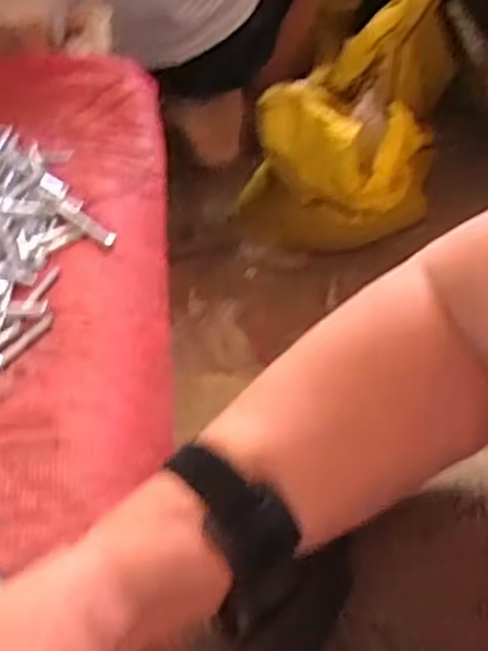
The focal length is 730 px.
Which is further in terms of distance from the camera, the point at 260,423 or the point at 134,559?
the point at 260,423

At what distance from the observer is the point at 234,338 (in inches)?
43.22

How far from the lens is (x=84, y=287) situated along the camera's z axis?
561mm

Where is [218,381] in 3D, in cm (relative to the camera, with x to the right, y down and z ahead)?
(-3.5, 7.5, 95.2)

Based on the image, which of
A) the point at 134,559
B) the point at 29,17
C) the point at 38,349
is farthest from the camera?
the point at 29,17

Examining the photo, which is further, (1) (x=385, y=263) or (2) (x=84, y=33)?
(1) (x=385, y=263)

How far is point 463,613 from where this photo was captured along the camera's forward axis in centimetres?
32.8

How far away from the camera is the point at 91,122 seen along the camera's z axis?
28.59 inches

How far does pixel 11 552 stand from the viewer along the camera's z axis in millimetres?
395

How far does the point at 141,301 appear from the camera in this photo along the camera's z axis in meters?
0.592

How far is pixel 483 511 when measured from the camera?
0.362 meters

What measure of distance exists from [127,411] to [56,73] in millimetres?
400

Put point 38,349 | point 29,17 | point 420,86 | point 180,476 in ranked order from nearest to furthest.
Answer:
point 180,476 → point 38,349 → point 29,17 → point 420,86

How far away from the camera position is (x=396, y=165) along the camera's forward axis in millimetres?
1083

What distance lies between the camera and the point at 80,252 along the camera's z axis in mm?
595

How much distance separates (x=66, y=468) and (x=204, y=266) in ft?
2.654

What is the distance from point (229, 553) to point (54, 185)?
450mm

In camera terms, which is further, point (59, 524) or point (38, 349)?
point (38, 349)

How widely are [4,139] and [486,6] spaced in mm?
803

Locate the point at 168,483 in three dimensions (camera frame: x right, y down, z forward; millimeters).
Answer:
(-31, 64, 288)

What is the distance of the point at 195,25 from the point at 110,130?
12.94 inches

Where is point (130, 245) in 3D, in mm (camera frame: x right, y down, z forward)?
(-96, -65, 622)

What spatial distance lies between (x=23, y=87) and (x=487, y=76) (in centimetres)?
77.8
